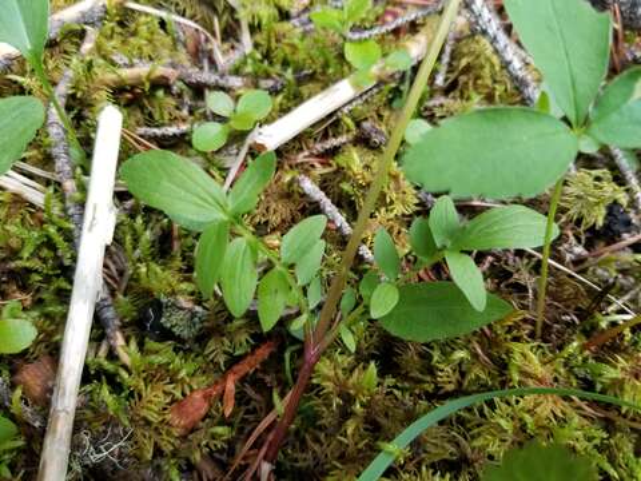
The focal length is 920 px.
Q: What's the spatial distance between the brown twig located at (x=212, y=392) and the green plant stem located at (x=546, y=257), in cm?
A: Approximately 10.3 cm.
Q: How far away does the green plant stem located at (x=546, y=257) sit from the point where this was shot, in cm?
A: Approximately 25.5 cm.
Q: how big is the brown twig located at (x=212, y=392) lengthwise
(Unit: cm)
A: Approximately 3.8 cm.
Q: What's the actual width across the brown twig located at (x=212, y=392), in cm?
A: Approximately 0.9 cm.
